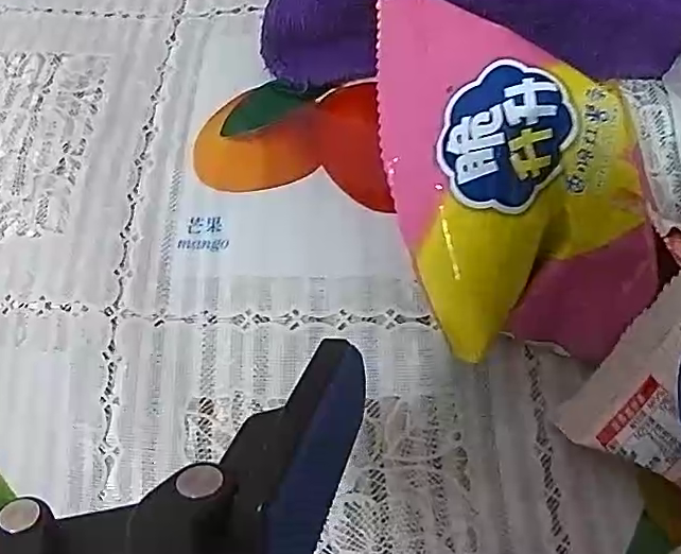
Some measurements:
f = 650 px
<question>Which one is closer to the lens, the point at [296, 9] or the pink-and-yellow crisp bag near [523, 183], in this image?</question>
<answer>the pink-and-yellow crisp bag near [523, 183]</answer>
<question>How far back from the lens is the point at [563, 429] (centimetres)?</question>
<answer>approximately 17.3 centimetres</answer>
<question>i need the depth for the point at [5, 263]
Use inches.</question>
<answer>approximately 7.7 inches</answer>
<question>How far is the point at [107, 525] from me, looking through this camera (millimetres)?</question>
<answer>approximately 85 millimetres</answer>
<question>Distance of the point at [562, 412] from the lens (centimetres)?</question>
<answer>approximately 17.5 centimetres</answer>
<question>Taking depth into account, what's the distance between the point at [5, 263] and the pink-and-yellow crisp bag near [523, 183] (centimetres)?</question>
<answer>approximately 16.3 centimetres</answer>
